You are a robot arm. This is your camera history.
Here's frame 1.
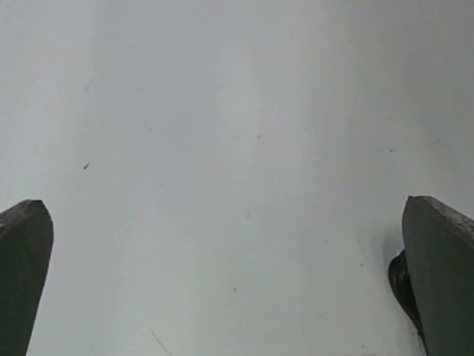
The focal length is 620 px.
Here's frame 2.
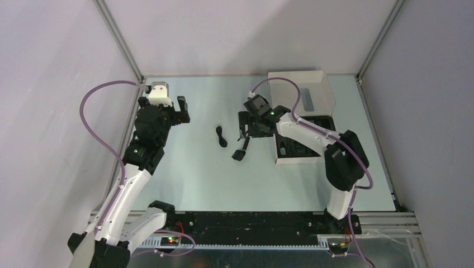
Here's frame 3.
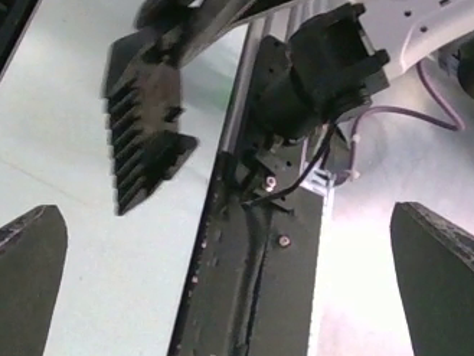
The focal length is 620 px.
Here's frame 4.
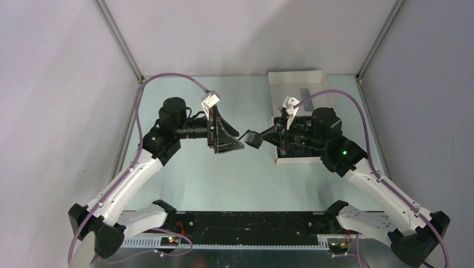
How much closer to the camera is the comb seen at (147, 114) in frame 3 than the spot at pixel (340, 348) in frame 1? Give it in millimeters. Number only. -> 254
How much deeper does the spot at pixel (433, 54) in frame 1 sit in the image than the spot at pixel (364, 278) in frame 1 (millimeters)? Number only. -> 91
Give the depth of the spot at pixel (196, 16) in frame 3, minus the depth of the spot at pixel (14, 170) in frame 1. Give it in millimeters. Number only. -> -300
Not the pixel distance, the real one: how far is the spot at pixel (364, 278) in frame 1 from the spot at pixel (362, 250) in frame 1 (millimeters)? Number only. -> 21
